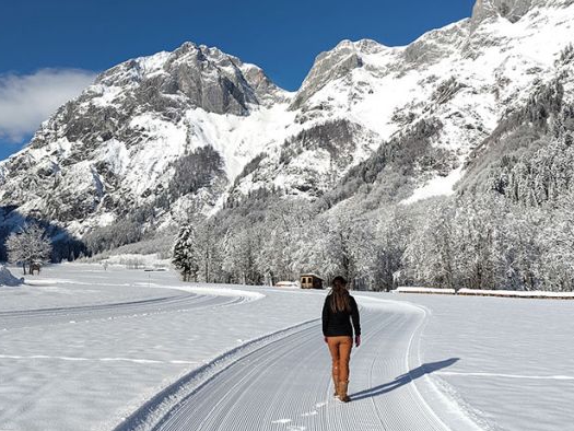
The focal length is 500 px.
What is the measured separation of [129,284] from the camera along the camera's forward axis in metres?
68.9

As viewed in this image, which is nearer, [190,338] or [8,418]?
[8,418]

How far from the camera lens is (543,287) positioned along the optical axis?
7103 cm

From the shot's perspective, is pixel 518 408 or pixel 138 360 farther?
pixel 138 360

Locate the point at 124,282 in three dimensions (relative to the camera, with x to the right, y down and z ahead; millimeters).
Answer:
(-24469, 10065, 75125)

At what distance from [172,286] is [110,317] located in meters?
46.2

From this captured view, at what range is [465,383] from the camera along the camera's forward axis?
31.5 feet

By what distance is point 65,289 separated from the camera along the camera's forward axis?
5070 cm

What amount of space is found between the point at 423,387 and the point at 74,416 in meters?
5.84

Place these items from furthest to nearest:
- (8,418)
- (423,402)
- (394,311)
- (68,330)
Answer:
(394,311) > (68,330) > (423,402) > (8,418)

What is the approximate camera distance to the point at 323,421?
23.5ft

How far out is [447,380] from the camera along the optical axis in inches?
389

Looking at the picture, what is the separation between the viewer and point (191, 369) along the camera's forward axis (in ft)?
33.1

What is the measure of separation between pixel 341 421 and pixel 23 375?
5.98m

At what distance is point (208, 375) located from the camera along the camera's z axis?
9921 mm

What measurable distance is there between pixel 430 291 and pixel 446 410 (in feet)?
173

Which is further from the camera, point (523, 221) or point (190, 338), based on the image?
point (523, 221)

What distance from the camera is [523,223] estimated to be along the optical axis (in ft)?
231

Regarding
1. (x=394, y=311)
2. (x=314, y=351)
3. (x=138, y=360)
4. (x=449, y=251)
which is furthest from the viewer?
(x=449, y=251)

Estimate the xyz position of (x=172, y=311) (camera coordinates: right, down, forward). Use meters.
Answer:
(-6.24, 5.18, 27.28)

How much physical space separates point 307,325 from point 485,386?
11.9m

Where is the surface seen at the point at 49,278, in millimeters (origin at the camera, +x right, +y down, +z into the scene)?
(-37832, 9994, 79676)

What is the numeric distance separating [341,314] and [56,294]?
38002 millimetres
